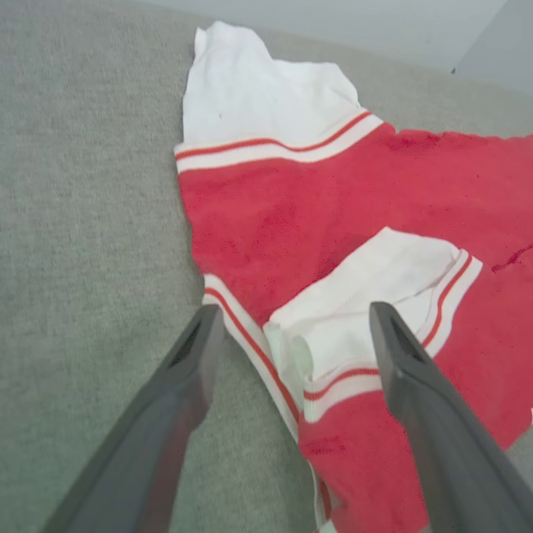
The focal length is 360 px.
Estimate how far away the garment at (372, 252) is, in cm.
22.3
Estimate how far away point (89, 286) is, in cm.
15.1
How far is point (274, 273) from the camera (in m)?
0.179
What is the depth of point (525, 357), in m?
0.228
